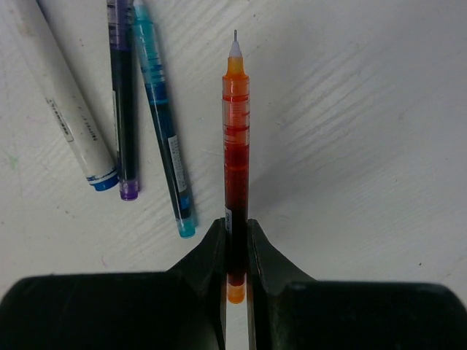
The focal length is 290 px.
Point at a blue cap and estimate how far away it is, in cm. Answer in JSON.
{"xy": [109, 182], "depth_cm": 14.7}
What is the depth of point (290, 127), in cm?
14.0
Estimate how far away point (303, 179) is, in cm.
15.2
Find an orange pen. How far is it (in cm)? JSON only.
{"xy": [236, 82], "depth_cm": 9.2}
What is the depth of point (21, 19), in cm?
11.7
